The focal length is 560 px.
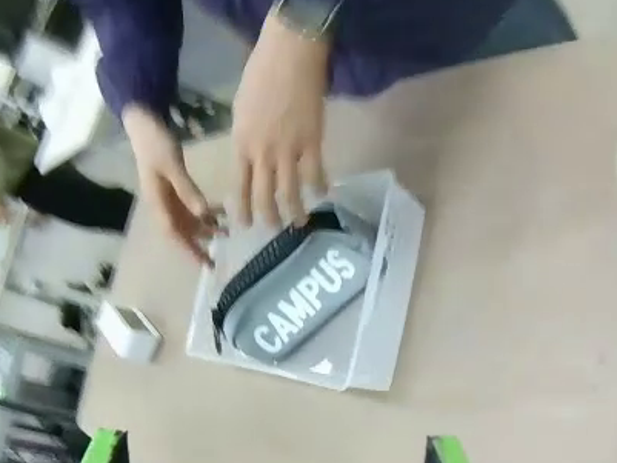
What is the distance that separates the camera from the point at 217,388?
673 millimetres

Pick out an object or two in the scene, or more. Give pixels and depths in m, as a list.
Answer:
- pouch [303, 296]: 0.541 m

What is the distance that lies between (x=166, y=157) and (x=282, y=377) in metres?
0.268

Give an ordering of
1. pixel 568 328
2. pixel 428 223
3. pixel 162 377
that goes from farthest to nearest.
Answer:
pixel 162 377 → pixel 428 223 → pixel 568 328

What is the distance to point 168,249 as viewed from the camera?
869 mm

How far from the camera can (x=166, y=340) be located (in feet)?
2.619

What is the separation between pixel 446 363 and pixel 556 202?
164 mm

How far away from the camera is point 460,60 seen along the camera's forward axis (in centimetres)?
61.5

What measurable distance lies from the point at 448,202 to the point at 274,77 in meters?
0.196

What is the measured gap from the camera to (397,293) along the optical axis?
1.649 ft

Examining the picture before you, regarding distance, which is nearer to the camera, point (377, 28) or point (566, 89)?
point (566, 89)

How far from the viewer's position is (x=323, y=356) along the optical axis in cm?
54.2

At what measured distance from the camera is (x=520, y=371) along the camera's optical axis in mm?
411

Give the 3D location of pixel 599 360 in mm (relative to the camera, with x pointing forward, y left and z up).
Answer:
(368, -216, -89)

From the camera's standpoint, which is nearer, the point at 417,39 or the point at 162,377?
the point at 417,39

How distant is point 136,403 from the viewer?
81.4 cm

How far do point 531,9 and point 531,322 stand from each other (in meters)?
0.378

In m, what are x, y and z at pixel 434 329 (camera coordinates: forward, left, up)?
(0.481, -0.112, -0.084)
